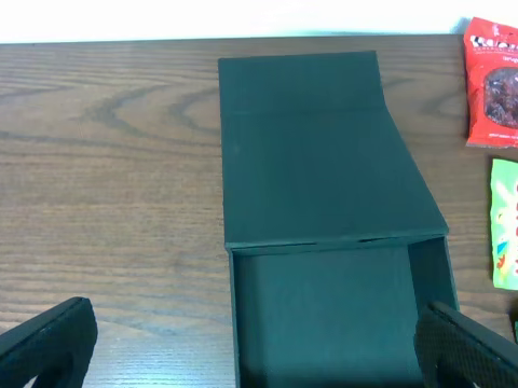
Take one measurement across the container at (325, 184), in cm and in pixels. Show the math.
Real span ≈ 20.1 cm
Edges: (225, 228), (443, 216)
Span in pixels = √((443 − 225)² + (228 − 216)²) = 218 px
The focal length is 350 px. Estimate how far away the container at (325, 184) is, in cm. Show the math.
Distance = focal length × real span / span in pixels = 350 × 20.1 / 218 = 32.3 cm
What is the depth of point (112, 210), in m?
0.390
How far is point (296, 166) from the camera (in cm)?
36.5
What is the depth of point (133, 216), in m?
0.389
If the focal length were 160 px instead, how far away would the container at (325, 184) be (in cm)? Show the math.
Distance = focal length × real span / span in pixels = 160 × 20.1 / 218 = 14.8 cm
